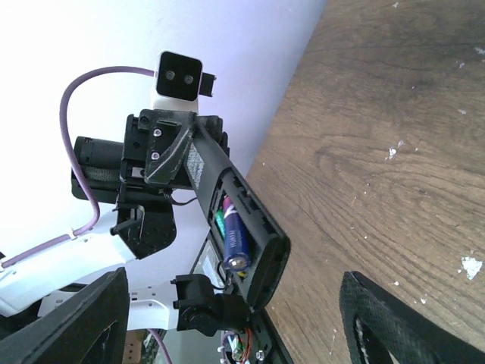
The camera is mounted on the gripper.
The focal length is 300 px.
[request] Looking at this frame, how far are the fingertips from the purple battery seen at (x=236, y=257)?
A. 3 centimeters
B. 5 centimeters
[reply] A
